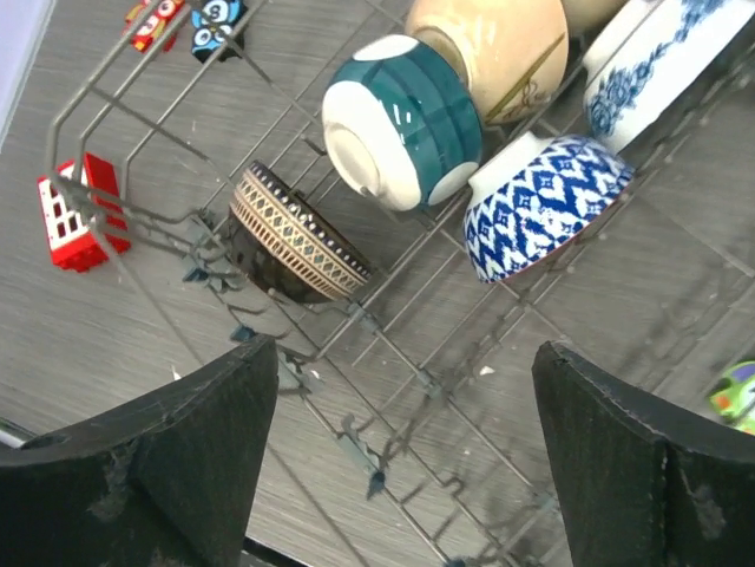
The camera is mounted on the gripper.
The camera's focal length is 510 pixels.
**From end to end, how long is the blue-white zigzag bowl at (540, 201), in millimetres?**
Roughly 98 millimetres

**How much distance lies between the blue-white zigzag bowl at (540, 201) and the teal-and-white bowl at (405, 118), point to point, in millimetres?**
Roughly 92 millimetres

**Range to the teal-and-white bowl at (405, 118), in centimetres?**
Roughly 29.5 centimetres

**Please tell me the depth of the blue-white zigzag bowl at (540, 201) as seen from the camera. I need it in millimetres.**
Roughly 275 millimetres

